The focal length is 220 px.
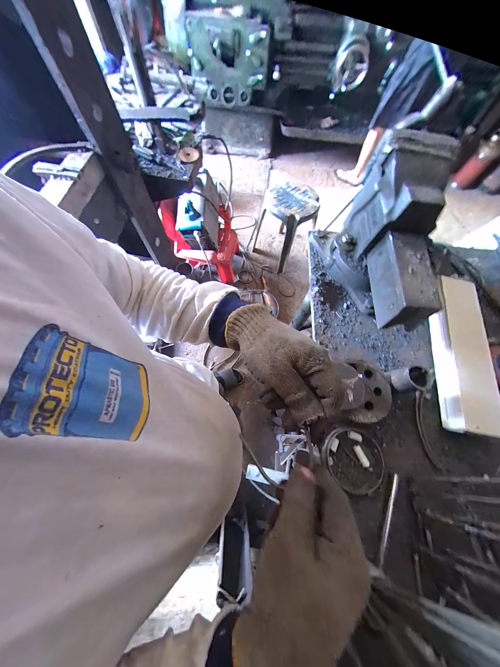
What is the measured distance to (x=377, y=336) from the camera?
452 millimetres

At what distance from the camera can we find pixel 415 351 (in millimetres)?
445

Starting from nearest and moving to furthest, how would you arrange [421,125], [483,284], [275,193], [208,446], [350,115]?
[208,446], [421,125], [483,284], [275,193], [350,115]

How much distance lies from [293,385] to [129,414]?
0.148 m

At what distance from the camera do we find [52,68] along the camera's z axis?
15.21 inches

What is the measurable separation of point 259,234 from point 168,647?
70.49 inches

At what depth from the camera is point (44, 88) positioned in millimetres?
432

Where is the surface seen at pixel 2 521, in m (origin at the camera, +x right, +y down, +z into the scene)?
(-0.131, 0.099, 0.115)

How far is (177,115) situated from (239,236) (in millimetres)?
1035

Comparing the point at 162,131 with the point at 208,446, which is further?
the point at 162,131

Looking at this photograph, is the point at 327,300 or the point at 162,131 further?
the point at 162,131

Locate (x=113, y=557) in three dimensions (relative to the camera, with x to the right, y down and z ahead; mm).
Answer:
(-97, 160, 155)

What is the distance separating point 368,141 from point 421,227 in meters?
1.922

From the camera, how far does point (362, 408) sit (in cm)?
34.8

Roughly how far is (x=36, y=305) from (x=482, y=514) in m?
0.514

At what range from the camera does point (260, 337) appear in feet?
0.727

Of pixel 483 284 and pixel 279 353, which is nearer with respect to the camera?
pixel 279 353

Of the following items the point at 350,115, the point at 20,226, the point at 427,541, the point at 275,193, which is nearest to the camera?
the point at 20,226

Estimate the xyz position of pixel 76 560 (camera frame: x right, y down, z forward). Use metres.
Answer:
(-0.109, 0.143, 0.136)

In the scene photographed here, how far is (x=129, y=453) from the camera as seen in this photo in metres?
0.173

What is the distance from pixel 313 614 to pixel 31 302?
274 mm

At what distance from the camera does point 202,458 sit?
23.8 cm

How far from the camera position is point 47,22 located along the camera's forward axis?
367 millimetres
